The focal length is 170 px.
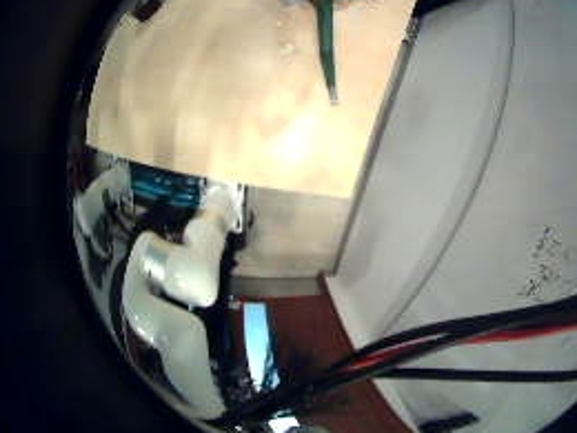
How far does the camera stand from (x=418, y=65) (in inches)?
21.55

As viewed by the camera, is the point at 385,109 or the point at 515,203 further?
the point at 385,109

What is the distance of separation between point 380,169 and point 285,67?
3.211ft

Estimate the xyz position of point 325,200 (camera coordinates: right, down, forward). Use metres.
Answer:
(0.289, -0.122, 1.351)

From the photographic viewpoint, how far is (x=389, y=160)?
0.910m

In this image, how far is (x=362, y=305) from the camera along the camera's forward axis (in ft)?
3.967

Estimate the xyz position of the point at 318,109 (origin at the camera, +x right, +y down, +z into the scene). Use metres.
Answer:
(0.055, -0.257, 0.357)

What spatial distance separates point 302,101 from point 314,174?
0.195m

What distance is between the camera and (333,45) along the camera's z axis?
26.2cm

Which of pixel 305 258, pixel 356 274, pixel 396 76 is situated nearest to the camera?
pixel 396 76

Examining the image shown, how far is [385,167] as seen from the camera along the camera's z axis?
37.96 inches

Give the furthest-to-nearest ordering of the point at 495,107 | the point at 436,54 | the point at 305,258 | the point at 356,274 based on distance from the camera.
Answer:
the point at 305,258, the point at 356,274, the point at 436,54, the point at 495,107

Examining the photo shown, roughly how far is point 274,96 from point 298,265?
1.584 meters

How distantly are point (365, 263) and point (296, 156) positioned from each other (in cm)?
107.5

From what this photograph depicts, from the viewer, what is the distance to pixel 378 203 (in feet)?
3.403

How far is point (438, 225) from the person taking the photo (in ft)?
1.793

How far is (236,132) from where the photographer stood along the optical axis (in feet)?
1.281

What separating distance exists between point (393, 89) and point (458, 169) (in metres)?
0.879

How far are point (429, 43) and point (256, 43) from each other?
1.169 meters

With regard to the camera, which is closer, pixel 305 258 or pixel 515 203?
pixel 515 203

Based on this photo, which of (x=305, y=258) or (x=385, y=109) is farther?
(x=305, y=258)

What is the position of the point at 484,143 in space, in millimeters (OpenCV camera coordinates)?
(699, -241, 272)

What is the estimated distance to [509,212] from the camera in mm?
219
